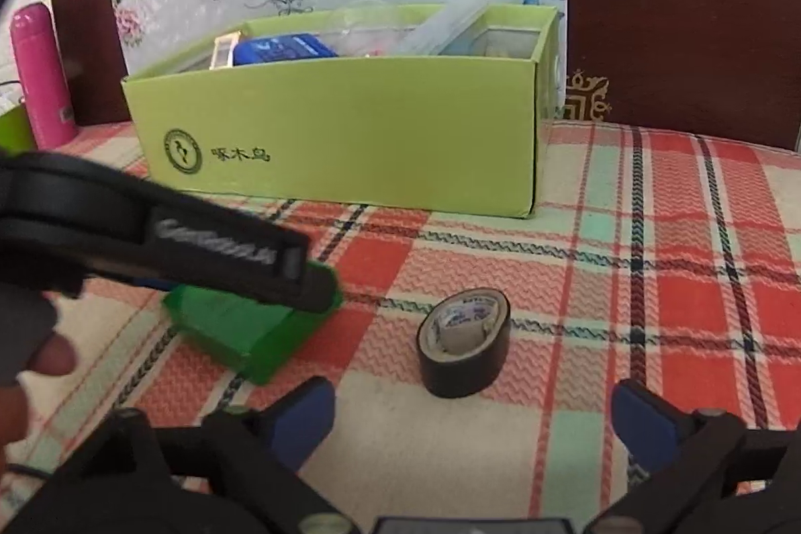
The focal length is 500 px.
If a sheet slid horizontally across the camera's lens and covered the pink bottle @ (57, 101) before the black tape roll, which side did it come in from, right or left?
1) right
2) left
2
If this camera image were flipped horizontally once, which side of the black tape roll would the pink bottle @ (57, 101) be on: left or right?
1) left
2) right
2
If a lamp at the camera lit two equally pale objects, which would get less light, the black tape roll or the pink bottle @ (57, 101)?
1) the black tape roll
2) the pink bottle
2
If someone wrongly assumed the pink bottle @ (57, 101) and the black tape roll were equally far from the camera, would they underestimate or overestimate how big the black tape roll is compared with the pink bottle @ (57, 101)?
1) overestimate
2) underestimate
1
